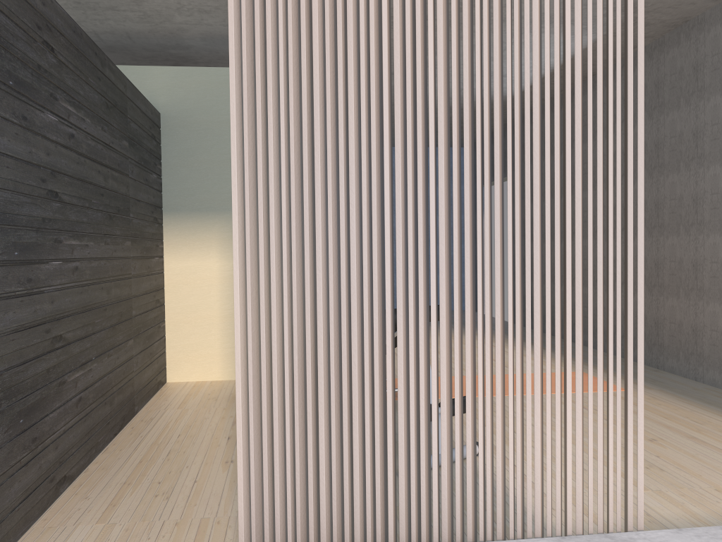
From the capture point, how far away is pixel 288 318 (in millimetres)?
1599

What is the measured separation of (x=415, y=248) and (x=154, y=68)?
404 centimetres

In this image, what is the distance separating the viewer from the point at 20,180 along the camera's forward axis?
7.67 feet

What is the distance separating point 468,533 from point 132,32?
4.61m

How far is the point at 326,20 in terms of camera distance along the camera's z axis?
159 cm

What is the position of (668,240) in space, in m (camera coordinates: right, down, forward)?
(2.52, -0.25, 5.11)

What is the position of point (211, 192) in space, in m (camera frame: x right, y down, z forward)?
(-1.20, -0.63, 5.02)

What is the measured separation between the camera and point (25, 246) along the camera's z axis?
7.78ft

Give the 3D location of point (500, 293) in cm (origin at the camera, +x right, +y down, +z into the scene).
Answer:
(37, 6, 167)

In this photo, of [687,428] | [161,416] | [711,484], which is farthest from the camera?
[161,416]

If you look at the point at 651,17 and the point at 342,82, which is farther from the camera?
the point at 651,17

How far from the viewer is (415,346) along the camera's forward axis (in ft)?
5.42

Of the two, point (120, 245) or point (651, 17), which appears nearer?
point (120, 245)

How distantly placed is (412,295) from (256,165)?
523 mm

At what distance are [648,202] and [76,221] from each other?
4547 mm

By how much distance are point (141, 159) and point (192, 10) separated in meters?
1.16

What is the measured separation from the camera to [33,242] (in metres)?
2.45

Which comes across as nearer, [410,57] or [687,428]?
[410,57]

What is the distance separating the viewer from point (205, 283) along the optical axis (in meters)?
5.03

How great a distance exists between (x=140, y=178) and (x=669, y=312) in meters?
4.22

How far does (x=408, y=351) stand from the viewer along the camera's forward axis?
65.7 inches

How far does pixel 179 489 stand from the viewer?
8.99 ft

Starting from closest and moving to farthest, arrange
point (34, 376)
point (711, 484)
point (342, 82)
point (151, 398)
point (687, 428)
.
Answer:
point (342, 82) → point (34, 376) → point (711, 484) → point (687, 428) → point (151, 398)
